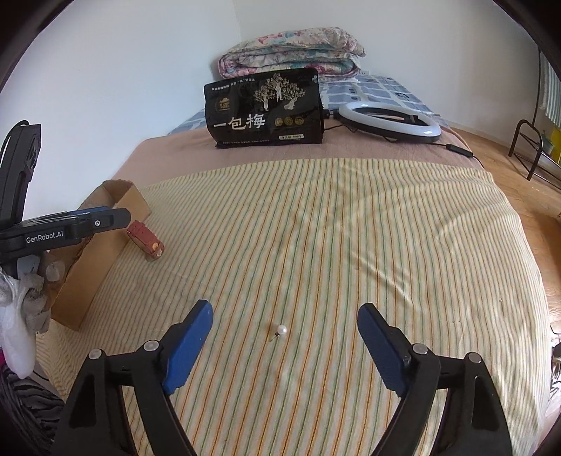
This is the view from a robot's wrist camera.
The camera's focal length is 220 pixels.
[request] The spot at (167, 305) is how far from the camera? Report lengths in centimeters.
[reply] 21 cm.
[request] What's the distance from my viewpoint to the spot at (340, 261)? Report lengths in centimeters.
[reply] 21 cm.
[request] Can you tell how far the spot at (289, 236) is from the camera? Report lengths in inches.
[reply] 9 in.
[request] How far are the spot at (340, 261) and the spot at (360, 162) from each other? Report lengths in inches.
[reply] 7 in.
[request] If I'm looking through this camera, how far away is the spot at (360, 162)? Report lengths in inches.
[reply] 12 in.
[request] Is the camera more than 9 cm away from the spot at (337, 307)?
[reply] Yes.
